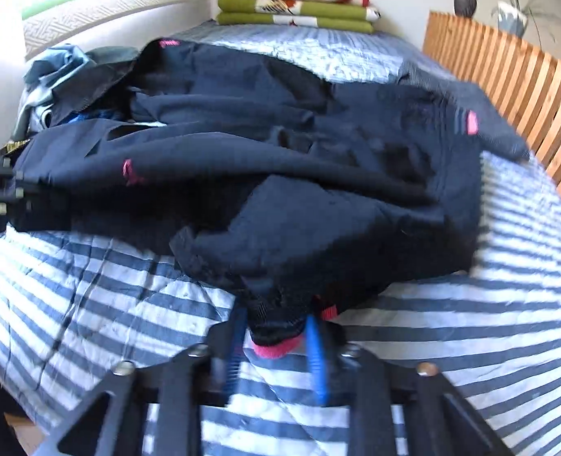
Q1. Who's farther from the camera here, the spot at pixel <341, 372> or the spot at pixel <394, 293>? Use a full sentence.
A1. Between the spot at pixel <341, 372> and the spot at pixel <394, 293>, the greater distance from the camera belongs to the spot at pixel <394, 293>.

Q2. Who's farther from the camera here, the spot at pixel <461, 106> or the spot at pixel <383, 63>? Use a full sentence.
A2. Between the spot at pixel <461, 106> and the spot at pixel <383, 63>, the greater distance from the camera belongs to the spot at pixel <383, 63>.

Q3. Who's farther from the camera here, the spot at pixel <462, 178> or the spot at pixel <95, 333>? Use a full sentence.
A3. Between the spot at pixel <462, 178> and the spot at pixel <95, 333>, the greater distance from the camera belongs to the spot at pixel <462, 178>.

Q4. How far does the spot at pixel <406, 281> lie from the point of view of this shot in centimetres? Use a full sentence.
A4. The spot at pixel <406, 281> sits 16.6 cm from the camera.

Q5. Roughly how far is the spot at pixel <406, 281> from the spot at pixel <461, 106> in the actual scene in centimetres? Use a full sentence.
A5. The real-world distance between the spot at pixel <406, 281> and the spot at pixel <461, 106> is approximately 40.1 cm.

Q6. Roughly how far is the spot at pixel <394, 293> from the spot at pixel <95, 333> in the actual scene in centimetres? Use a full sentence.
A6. distance from the spot at pixel <394, 293> to the spot at pixel <95, 333> is roughly 22.1 cm

